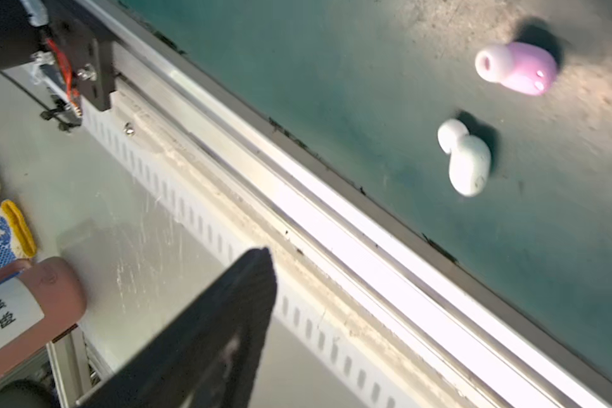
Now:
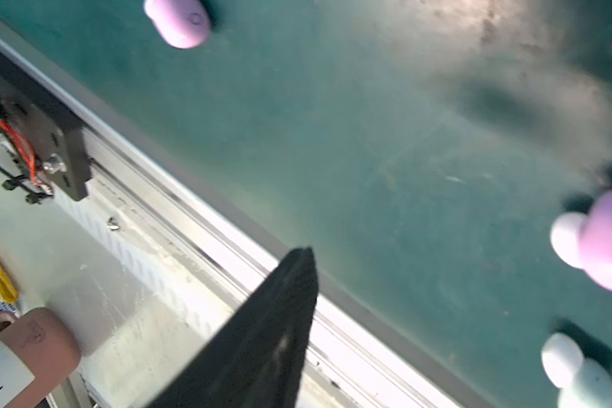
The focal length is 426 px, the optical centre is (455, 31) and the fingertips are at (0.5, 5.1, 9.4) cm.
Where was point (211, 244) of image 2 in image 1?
[208, 130]
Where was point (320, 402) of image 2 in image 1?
[288, 273]
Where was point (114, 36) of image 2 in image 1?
out of view
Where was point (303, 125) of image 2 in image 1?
out of view
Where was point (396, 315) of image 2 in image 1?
[346, 155]
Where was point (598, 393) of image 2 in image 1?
[474, 151]
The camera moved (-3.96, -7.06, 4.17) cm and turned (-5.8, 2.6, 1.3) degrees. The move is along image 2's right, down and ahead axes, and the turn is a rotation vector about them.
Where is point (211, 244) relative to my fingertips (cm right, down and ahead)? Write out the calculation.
Same point in image 1: (208, 130)
Lens distortion: small
With the camera's turn undone = (208, 130) rotated by (5.8, -2.6, -1.3) degrees = (188, 93)
Disparity in y = 93 - 244 = -151 px
Pixels from centre = 93 - 31 = 62 px
Depth = (focal length · move down - pixels from centre · move ahead) / disparity = (426 · (-7.06) - 62 · 4.17) / (-151) = (-3007.56 - 258.54) / (-151) = -3266.1 / (-151) = 21.6 cm
Right of the camera ≈ -12.4 cm
Down from the camera ≈ 10.2 cm
From the fingertips = (right, down, depth) - fingertips = (-12.4, 10.2, 21.6) - (0.5, 5.1, 9.4) = (-12.9, 5.1, 12.2) cm
Between the fingers? no
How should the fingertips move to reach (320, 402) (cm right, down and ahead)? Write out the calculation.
Same point in image 1: (288, 273)
Lens distortion: small
With the camera's turn undone = (288, 273) rotated by (5.8, -2.6, -1.3) degrees = (279, 226)
Disparity in y = 226 - 402 = -176 px
Pixels from centre = 226 - 31 = 195 px
Depth = (focal length · move down - pixels from centre · move ahead) / disparity = (426 · (-7.06) - 195 · 4.17) / (-176) = (-3007.56 - 813.15) / (-176) = -3820.71 / (-176) = 21.7 cm
Right of the camera ≈ -6.9 cm
Down from the camera ≈ 17.7 cm
From the fingertips = (right, down, depth) - fingertips = (-6.9, 17.7, 21.7) - (0.5, 5.1, 9.4) = (-7.4, 12.6, 12.3) cm
Between the fingers? no
